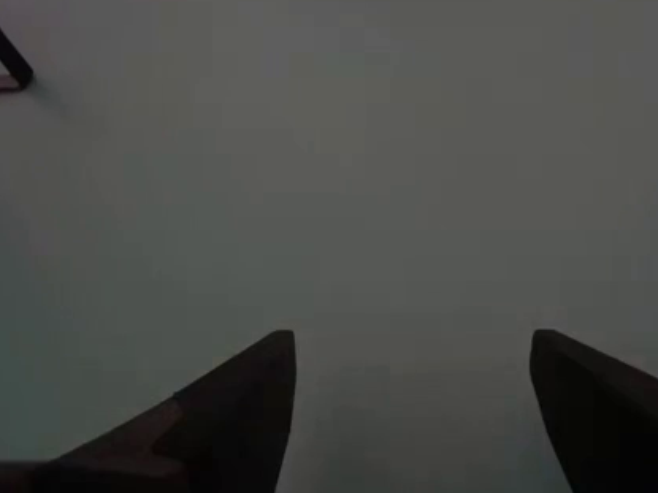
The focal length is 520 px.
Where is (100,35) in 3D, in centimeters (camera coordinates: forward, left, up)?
(26.5, 11.2, 10.4)

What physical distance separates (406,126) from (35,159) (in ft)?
0.51

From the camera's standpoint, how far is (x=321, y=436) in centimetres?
13.1

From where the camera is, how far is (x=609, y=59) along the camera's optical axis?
6.95 inches

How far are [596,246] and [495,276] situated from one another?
0.098 feet

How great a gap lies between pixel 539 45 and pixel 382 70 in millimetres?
60

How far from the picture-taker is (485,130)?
17.2 centimetres

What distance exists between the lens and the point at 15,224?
203 millimetres

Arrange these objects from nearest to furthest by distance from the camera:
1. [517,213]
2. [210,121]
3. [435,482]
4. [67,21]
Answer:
[435,482] → [517,213] → [210,121] → [67,21]

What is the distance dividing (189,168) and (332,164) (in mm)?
55

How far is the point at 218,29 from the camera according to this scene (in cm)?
24.4

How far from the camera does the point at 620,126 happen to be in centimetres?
16.0

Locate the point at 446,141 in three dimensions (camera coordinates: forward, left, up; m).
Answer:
(0.174, -0.040, 0.036)

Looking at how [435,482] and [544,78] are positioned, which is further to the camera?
[544,78]

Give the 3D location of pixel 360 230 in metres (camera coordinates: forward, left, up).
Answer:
(0.163, -0.010, 0.005)

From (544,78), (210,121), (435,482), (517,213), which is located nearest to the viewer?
(435,482)

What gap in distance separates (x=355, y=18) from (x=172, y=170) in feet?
0.34

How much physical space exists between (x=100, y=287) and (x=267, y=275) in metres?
0.06

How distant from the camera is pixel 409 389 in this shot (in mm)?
132

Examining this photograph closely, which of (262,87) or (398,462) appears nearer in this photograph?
(398,462)

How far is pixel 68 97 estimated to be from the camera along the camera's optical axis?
0.24 meters

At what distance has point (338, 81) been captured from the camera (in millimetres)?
204

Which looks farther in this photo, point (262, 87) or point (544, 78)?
point (262, 87)
